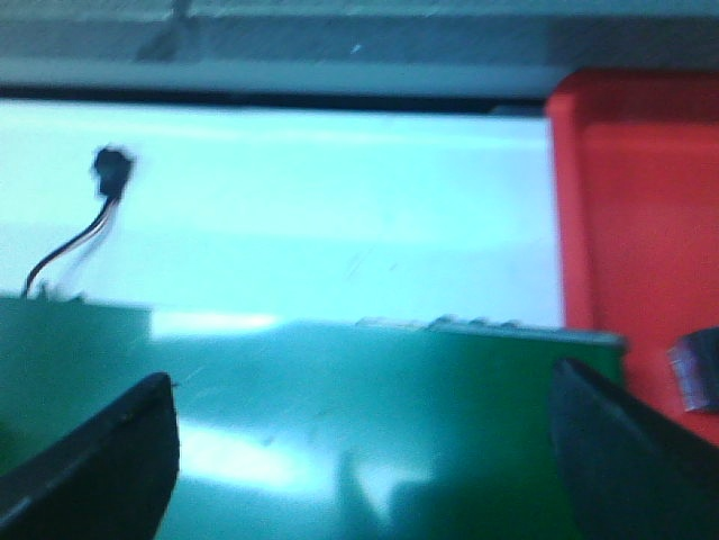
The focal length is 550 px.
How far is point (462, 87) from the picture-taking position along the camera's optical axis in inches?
13.83

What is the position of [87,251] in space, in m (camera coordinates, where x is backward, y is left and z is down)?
(-0.362, 0.175, -0.004)

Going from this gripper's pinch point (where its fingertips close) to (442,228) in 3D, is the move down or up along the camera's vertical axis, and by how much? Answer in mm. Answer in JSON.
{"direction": "up", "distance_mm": 49}

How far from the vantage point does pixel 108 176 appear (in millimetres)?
371

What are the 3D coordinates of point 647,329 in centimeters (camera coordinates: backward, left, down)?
(-29.3, -15.3, 3.8)

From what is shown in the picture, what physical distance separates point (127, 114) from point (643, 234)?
354 mm

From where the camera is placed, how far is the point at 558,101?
1.073ft

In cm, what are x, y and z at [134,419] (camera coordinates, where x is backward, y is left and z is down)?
(-9.3, 3.7, 2.7)

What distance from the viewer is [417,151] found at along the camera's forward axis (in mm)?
363

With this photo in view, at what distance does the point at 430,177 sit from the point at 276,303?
0.412ft

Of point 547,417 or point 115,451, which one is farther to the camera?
point 547,417

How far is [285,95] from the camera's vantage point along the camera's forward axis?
15.21 inches

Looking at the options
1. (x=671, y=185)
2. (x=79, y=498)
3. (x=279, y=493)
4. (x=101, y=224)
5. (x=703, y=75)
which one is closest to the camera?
(x=79, y=498)

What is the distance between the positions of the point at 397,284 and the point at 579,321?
10.2cm

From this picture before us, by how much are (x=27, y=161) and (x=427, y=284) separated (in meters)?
0.300

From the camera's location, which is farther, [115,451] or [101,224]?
[101,224]

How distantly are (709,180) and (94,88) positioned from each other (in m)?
0.413

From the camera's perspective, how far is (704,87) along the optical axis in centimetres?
31.3

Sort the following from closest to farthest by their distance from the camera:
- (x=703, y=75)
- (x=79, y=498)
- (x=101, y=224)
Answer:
(x=79, y=498)
(x=703, y=75)
(x=101, y=224)

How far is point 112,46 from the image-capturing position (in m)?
0.337

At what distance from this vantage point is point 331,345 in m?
0.242

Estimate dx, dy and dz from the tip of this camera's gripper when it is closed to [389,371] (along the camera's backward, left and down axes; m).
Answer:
(-0.118, -0.011, 0.017)

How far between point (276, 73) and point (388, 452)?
0.246 metres

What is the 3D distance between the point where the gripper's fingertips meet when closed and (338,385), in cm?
12.1

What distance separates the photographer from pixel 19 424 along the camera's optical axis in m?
0.244

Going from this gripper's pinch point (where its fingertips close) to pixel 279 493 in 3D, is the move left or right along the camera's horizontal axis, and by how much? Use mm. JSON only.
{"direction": "left", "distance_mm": 33}

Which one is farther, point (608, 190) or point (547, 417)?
point (608, 190)
